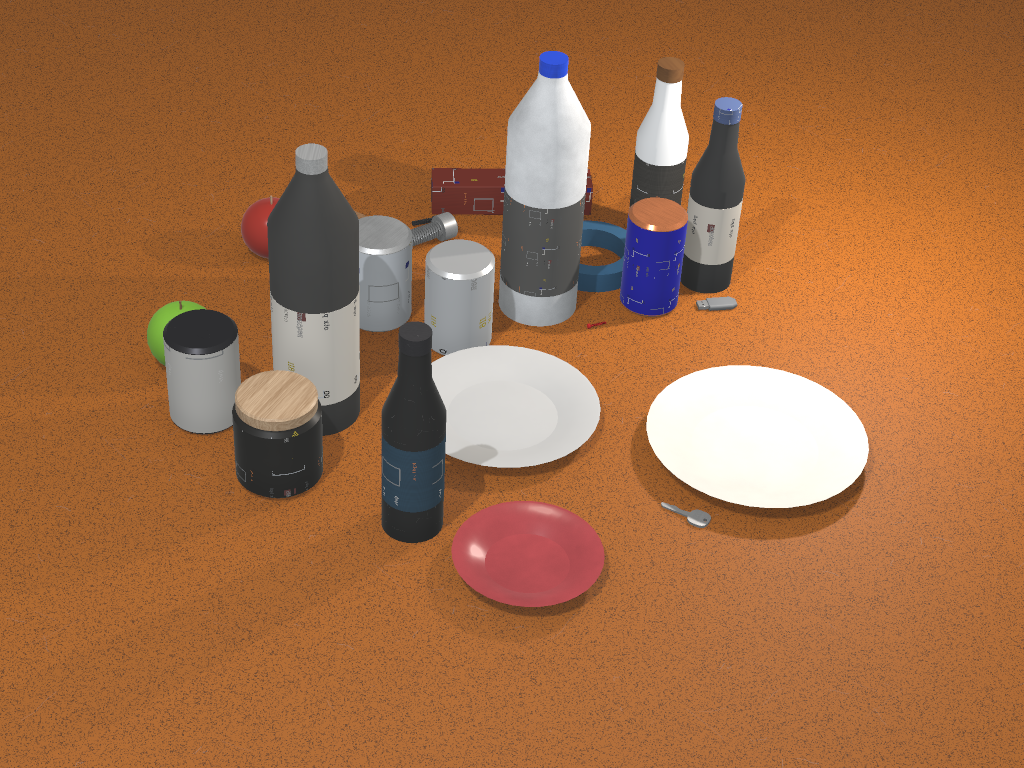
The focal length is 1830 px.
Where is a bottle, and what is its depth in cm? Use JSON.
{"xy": [413, 443], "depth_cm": 167.6}
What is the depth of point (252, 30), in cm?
255.1
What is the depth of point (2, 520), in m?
1.751
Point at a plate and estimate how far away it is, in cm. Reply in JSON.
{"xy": [757, 436], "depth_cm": 189.8}
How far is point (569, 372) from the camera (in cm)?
194.7
